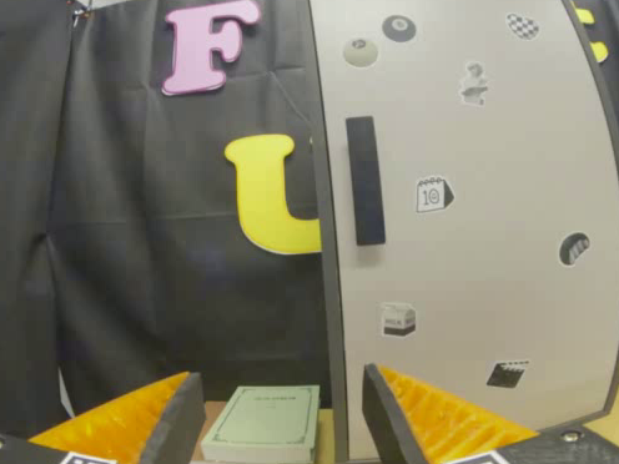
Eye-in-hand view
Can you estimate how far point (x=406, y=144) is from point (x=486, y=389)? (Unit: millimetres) That's roughly 361 millimetres.
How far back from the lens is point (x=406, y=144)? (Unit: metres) 0.441 metres or so.
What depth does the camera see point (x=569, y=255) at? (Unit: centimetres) It's about 42.7 centimetres away.
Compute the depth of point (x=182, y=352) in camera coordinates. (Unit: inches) It's roughly 34.9 inches from the lens.
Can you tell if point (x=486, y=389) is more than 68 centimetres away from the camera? No.
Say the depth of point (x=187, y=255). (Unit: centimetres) Estimated at 89.3 centimetres.
